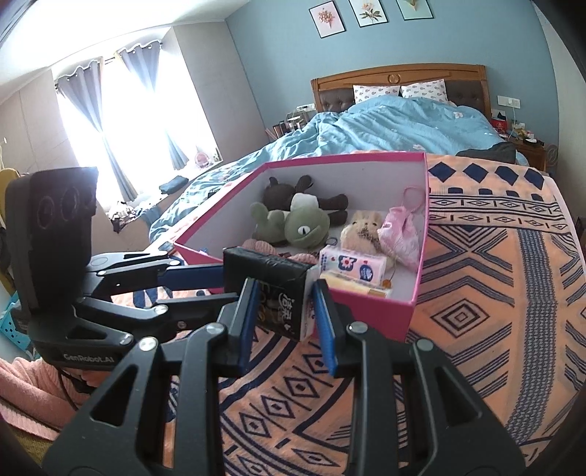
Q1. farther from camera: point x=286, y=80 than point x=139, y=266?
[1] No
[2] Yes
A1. [2] Yes

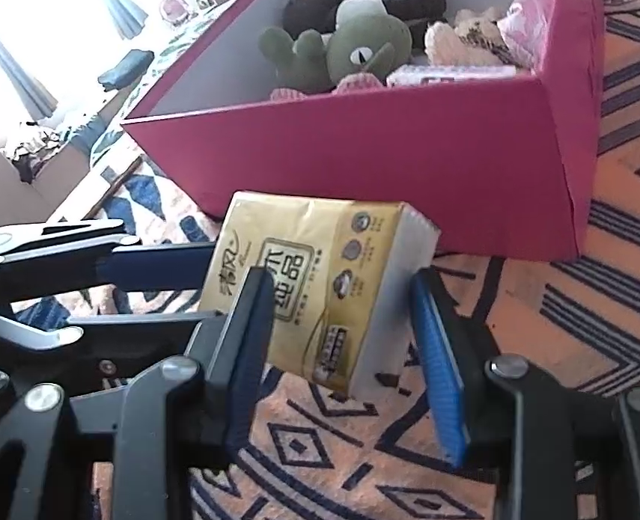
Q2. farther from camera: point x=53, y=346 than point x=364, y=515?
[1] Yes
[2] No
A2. [2] No

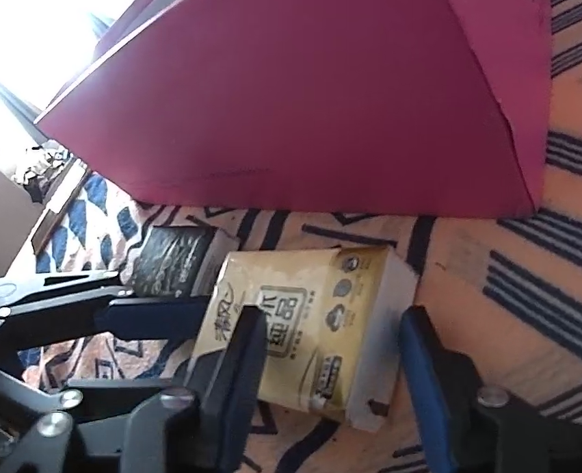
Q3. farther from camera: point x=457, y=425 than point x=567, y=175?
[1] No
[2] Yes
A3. [1] No

